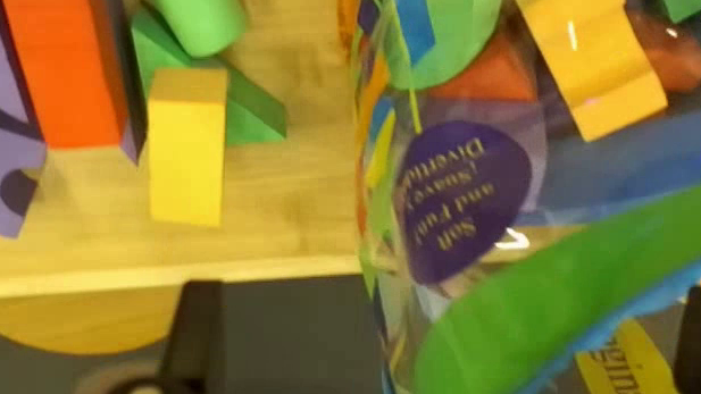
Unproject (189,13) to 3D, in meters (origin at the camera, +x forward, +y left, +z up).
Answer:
(0.407, 0.079, 0.090)

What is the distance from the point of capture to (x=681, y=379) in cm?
16.4

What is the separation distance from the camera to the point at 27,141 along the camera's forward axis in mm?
438

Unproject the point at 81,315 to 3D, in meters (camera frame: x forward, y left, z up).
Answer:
(0.957, 0.316, -0.139)

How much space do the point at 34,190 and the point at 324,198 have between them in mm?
179

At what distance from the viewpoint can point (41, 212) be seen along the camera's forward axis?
1.693ft

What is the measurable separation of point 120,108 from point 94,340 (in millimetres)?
636

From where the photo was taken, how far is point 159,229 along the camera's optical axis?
0.534 metres

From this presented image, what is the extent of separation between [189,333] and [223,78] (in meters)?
0.299

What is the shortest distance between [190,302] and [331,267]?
0.428 meters

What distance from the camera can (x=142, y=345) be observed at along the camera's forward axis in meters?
0.988

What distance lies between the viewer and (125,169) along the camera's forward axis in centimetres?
50.3

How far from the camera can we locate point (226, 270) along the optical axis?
0.561 meters

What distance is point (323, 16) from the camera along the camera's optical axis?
45.6cm

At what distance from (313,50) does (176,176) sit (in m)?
0.110

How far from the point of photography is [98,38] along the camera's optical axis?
0.373 m

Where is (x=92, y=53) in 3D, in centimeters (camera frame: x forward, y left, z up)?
(37.3, 11.7, 6.5)
